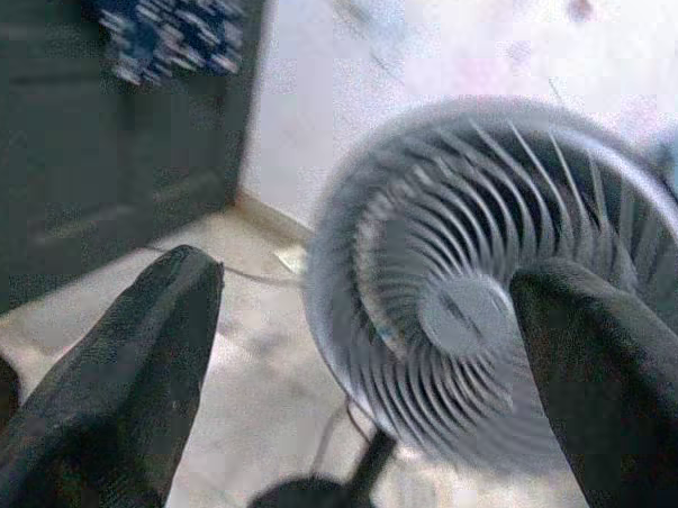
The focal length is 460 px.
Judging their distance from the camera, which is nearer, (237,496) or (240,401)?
(237,496)

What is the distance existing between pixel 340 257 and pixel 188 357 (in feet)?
0.89

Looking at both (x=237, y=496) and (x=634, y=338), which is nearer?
(x=634, y=338)

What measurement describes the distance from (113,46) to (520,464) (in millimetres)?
889

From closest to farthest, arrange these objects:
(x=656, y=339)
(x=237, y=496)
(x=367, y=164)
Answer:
1. (x=656, y=339)
2. (x=367, y=164)
3. (x=237, y=496)

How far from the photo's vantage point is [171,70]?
3.290 ft

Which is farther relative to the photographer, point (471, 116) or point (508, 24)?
point (508, 24)

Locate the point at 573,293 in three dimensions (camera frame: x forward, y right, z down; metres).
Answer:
(0.081, 0.041, 0.007)

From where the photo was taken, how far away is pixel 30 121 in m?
0.84

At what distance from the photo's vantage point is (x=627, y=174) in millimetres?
248

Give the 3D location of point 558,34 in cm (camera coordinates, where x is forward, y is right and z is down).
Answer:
(94.4, 44.9, -45.1)

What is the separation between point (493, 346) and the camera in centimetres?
29.8

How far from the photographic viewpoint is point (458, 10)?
1.01 m

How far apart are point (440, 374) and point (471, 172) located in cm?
14.5

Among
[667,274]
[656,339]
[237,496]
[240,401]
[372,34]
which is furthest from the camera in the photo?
[372,34]

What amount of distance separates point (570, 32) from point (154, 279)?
109.0 centimetres

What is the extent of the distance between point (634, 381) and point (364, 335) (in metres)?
0.30

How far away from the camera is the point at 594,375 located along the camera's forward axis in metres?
0.07

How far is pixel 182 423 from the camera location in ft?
0.26

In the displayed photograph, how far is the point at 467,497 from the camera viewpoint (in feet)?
2.99

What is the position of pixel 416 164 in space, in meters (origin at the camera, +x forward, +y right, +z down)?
(0.296, 0.050, -0.057)

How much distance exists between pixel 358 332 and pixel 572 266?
0.28m

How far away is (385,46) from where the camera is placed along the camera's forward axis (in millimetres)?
1111
